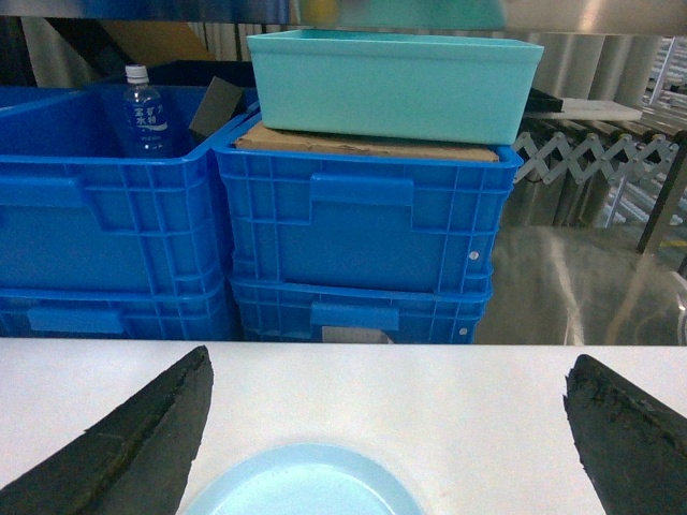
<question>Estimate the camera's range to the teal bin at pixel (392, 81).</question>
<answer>46.6 cm</answer>
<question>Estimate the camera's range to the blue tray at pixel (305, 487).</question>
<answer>34.4 cm</answer>
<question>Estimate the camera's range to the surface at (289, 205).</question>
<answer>45.9 cm</answer>
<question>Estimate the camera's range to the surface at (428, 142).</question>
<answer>51.3 cm</answer>
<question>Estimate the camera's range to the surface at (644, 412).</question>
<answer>7.8 cm</answer>
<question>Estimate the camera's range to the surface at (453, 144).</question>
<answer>50.5 cm</answer>
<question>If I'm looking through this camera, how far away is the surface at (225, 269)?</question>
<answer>51.6 cm</answer>
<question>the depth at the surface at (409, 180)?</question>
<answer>43.1 cm</answer>
